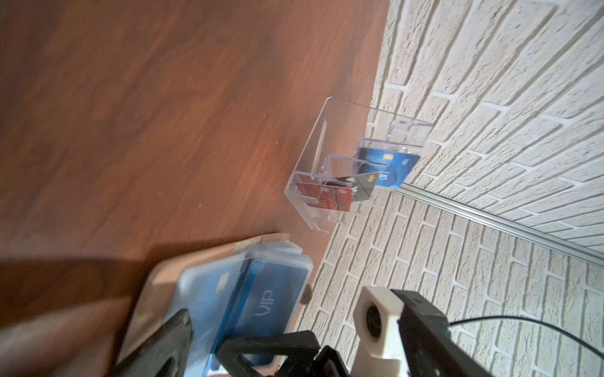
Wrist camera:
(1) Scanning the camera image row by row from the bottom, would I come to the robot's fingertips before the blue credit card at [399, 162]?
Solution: Yes.
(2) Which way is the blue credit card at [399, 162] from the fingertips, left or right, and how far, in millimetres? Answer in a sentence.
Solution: Compared with the fingertips, the blue credit card at [399, 162] sits off to the side by 101 millimeters right.
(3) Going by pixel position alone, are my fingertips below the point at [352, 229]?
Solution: Yes.
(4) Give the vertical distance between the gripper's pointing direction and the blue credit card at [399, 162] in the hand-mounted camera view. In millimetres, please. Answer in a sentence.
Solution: According to the wrist camera, the blue credit card at [399, 162] sits relative to the claw's center line at 20 millimeters up.
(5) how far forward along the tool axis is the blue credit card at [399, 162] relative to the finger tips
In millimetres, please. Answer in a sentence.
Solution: Ignoring sideways offset, the blue credit card at [399, 162] is ahead of the fingertips along the gripper's axis by 136 millimeters.
